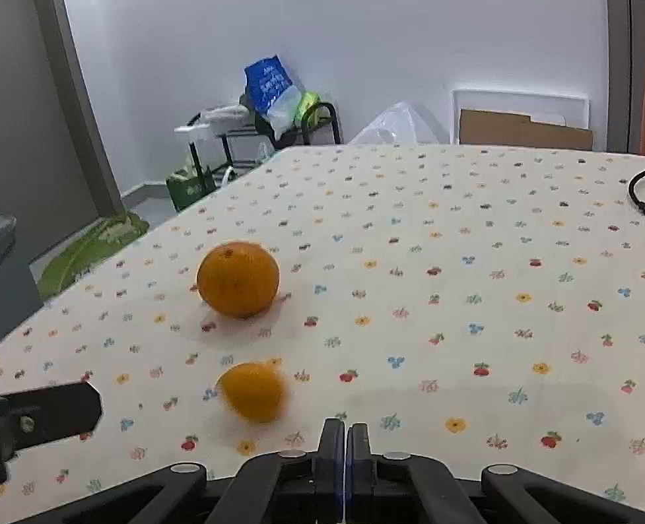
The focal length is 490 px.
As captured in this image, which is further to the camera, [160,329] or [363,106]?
[363,106]

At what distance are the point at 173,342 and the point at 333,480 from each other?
17.4cm

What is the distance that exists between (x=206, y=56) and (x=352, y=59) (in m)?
0.723

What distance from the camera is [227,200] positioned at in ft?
1.360

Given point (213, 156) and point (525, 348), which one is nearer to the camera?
point (525, 348)

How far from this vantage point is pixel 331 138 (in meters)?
1.884

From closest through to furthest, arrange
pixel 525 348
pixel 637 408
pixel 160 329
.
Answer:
pixel 637 408, pixel 525 348, pixel 160 329

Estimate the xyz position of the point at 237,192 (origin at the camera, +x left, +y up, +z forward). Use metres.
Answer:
(0.074, 0.062, 0.428)

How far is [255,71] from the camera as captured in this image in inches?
66.91

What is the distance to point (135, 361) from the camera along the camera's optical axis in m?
0.243

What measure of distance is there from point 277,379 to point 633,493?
0.460 feet

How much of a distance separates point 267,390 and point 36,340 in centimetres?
18.8

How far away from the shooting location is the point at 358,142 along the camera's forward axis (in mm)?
1592

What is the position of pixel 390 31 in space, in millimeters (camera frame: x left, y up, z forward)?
(-225, 809, 1574)

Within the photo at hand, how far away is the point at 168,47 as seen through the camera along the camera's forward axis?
2096 millimetres

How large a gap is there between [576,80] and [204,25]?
1.507 meters

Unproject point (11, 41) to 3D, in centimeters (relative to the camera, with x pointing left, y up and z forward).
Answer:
(160.1, 117.7, 198.6)

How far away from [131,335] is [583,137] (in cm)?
149.3

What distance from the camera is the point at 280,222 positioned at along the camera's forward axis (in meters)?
0.355

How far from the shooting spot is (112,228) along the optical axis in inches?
96.92

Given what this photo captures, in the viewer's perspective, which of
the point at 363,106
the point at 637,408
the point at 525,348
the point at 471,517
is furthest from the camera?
the point at 363,106

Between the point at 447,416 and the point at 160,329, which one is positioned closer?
the point at 447,416

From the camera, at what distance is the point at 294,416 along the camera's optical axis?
0.191m
